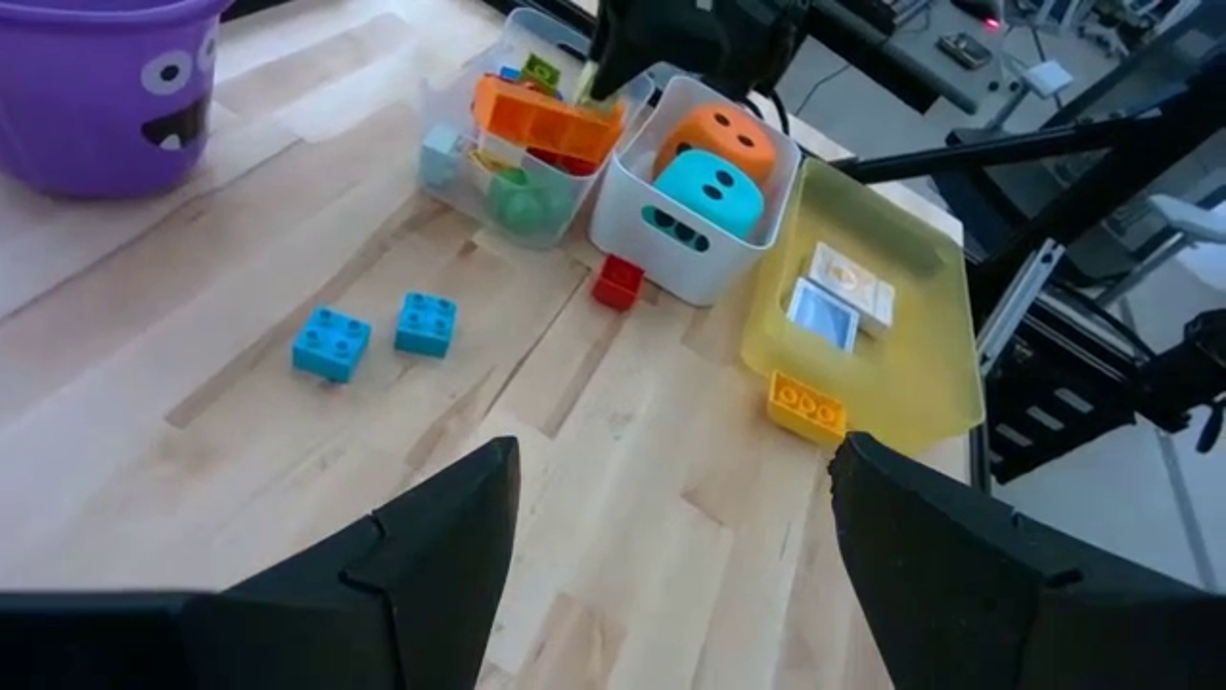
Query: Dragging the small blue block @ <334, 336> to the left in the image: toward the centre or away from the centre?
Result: away from the centre
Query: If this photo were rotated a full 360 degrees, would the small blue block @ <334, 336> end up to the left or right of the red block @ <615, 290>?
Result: left
